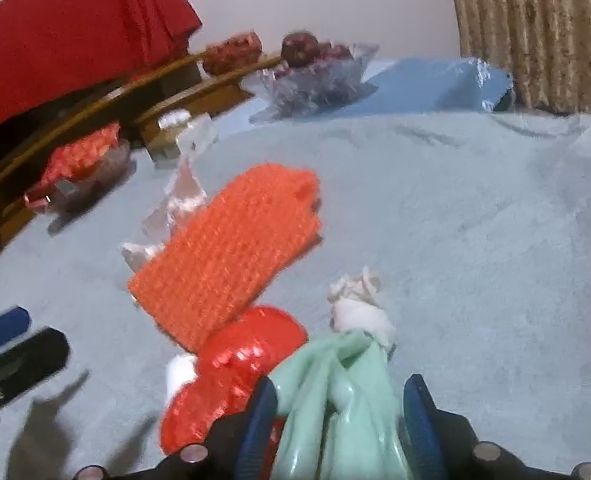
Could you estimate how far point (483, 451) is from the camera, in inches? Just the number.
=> 2.6
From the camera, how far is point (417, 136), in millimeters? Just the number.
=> 352
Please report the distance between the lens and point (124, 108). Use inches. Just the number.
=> 45.8
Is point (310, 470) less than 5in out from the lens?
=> Yes
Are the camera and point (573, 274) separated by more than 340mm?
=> No
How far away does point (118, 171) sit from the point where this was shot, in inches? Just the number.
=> 26.7
